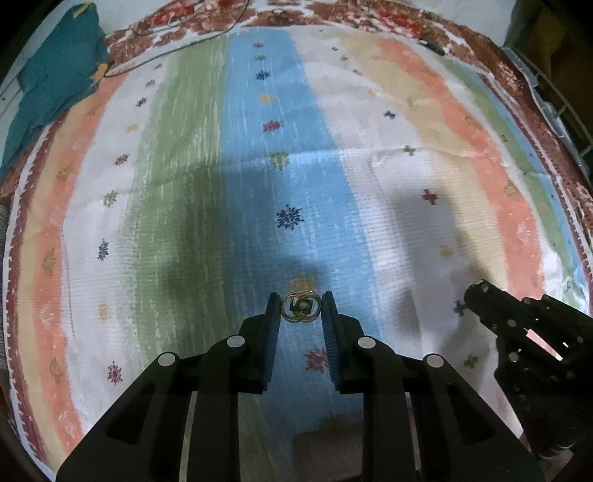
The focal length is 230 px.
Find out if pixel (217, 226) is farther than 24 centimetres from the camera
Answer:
no
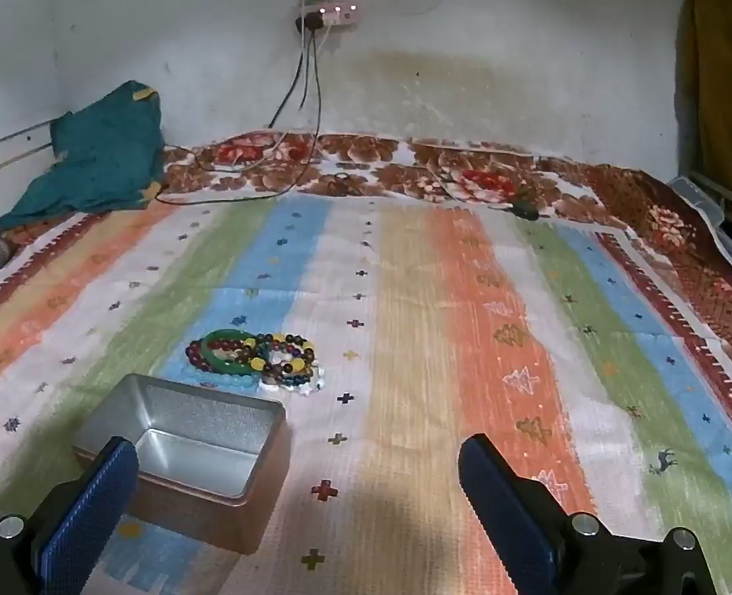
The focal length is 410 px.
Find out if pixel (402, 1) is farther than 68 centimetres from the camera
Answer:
yes
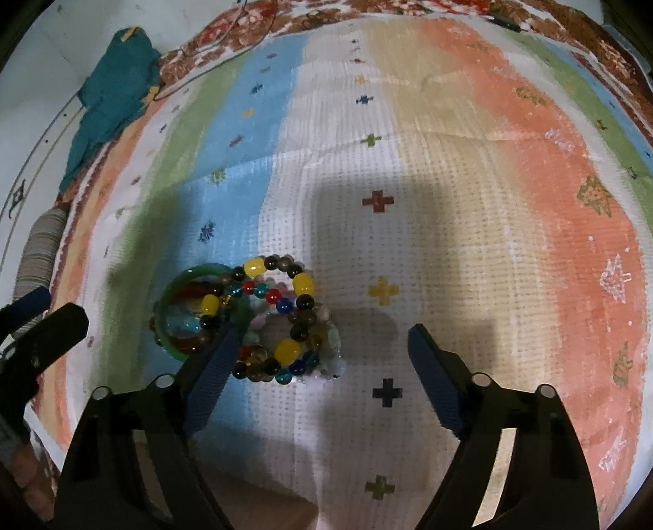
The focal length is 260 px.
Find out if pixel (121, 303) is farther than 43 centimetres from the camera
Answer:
no
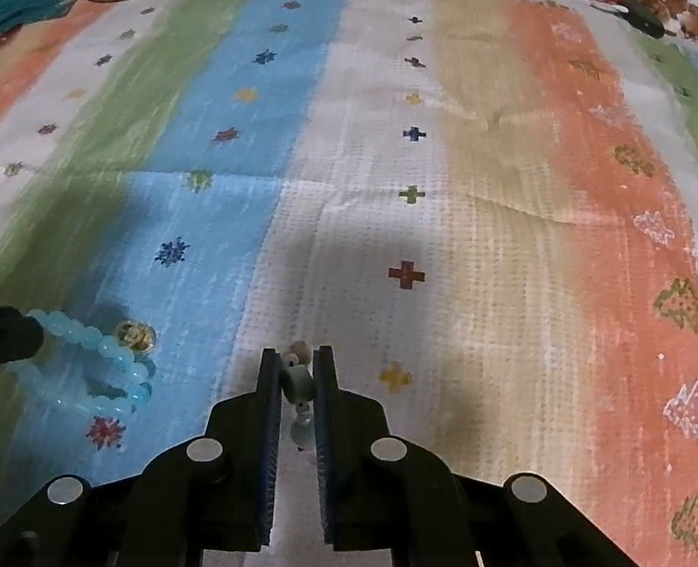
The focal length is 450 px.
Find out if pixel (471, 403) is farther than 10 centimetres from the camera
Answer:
yes
